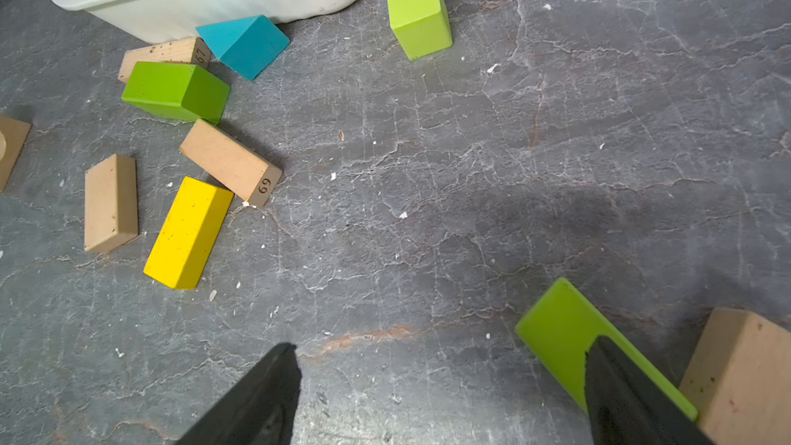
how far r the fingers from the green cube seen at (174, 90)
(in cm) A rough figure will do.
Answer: 24 cm
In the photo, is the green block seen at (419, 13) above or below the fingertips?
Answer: Above
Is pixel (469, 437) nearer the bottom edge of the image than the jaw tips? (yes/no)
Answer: Yes
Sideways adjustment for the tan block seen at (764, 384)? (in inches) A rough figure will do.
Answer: Right: 4 in
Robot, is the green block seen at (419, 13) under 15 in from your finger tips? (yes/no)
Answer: Yes
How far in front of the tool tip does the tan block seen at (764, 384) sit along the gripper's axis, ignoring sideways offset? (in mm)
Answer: 12 mm
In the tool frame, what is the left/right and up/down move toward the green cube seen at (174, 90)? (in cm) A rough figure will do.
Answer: Left: 18 cm, then up: 3 cm
